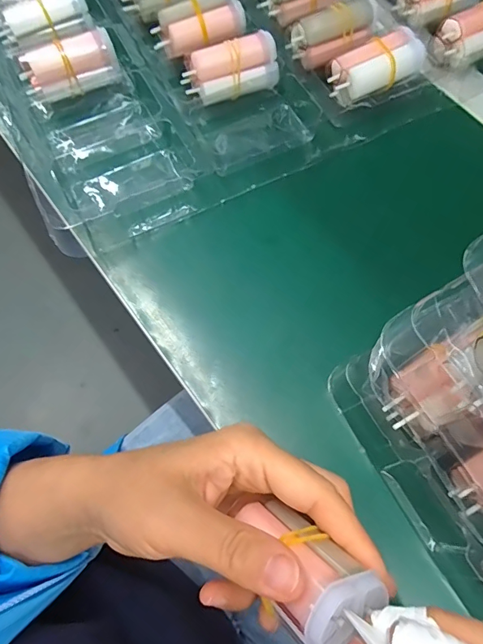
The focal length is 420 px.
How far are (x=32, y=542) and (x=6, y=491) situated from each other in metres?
0.028

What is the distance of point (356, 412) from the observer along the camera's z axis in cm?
23.9

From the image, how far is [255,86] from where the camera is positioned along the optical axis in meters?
0.316

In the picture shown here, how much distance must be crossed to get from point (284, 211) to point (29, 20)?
0.231 metres

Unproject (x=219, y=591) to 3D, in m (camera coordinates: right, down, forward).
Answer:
(-0.010, 0.115, 0.182)

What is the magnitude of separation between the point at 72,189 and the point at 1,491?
0.190 metres

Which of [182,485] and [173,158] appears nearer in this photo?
[182,485]

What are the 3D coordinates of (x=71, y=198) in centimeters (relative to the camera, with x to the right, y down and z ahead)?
(-11.5, -8.3, 28.6)

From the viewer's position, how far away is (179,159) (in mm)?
300

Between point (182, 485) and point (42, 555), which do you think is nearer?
point (182, 485)

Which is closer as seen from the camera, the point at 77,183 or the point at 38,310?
the point at 77,183

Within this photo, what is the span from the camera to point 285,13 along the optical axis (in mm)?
337

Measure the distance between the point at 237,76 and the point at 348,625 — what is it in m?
0.326

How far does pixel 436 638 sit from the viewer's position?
12.1 cm

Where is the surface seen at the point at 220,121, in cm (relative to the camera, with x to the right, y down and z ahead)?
(-1.5, -14.9, 31.6)

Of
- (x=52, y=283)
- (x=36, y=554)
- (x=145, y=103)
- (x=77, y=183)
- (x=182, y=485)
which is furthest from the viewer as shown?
(x=52, y=283)

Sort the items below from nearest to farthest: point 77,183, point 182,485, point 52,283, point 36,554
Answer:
point 182,485, point 36,554, point 77,183, point 52,283

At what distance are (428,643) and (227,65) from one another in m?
0.333

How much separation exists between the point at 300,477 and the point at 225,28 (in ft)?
1.053

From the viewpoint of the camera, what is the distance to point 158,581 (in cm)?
27.9

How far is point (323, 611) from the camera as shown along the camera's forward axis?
0.463 ft

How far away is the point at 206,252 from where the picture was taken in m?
0.284

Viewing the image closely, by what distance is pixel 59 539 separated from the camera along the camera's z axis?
0.209 m
